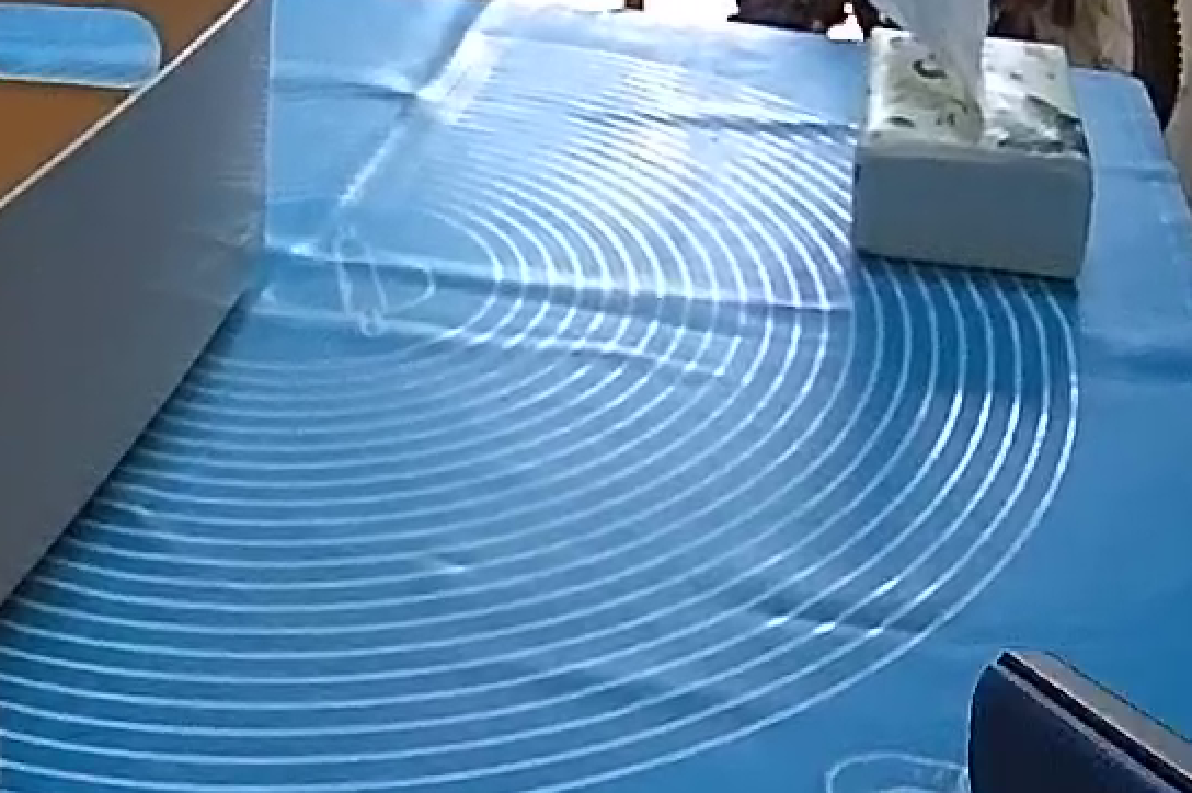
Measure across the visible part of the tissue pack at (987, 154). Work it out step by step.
Physical size ≈ 9.0 cm
Endpoints: (857, 142), (1090, 165)
Size in the image = √((1090 - 857)² + (165 - 142)²) = 234 px
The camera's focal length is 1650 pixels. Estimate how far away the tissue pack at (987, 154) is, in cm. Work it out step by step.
Depth = focal length · physical size / size in the image = 1650 · 9.0 / 234 = 63.5 cm
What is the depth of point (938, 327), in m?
0.579
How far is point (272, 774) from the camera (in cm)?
37.6
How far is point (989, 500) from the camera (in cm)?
48.4
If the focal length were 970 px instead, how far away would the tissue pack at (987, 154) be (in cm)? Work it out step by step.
Depth = focal length · physical size / size in the image = 970 · 9.0 / 234 = 37.3 cm
